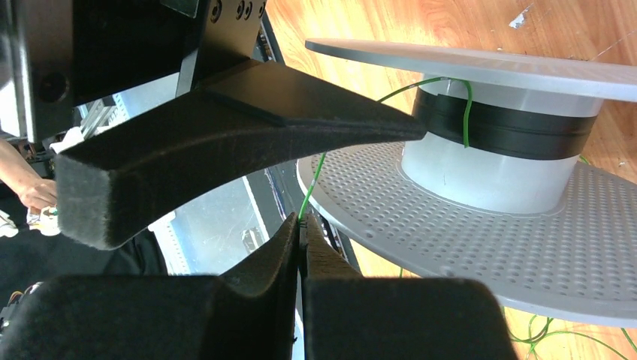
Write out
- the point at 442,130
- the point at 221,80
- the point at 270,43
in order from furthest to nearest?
1. the point at 270,43
2. the point at 442,130
3. the point at 221,80

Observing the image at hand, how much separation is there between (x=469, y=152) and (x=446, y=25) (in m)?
0.168

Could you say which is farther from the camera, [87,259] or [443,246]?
[87,259]

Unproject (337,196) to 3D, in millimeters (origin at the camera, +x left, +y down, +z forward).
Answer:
(-10, 8, 144)

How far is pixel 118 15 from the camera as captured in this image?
80 millimetres

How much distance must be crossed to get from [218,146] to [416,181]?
11.3 cm

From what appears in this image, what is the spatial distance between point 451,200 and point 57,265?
1.127m

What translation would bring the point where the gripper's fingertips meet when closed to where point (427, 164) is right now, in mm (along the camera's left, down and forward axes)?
(-60, -26, 7)

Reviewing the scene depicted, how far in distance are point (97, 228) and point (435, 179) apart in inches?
5.33

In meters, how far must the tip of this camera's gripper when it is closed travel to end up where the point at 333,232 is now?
0.277

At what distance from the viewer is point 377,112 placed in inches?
4.80

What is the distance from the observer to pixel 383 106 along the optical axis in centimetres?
13.1

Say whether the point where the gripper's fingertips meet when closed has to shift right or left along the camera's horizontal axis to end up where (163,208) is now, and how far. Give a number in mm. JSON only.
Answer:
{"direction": "left", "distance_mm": 28}

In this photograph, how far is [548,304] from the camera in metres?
0.098

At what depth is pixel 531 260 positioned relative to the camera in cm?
11.6

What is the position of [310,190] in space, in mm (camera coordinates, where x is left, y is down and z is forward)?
(2, 6, 146)

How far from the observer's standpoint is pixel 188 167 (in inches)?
2.85

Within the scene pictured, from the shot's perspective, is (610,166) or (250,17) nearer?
(250,17)

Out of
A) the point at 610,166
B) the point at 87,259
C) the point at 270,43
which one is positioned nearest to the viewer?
the point at 610,166

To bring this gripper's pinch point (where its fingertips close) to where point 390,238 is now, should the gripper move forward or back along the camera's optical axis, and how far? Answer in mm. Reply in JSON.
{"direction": "back", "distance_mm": 28}

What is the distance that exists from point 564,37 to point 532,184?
143 mm

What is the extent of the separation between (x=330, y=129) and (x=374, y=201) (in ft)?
0.180

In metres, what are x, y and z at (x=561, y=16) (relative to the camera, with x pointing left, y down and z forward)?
(-0.164, -0.108, 0.214)

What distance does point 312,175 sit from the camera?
0.157 m

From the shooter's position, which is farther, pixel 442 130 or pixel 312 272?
pixel 442 130

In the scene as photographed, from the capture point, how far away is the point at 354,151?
187 millimetres

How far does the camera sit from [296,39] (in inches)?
14.19
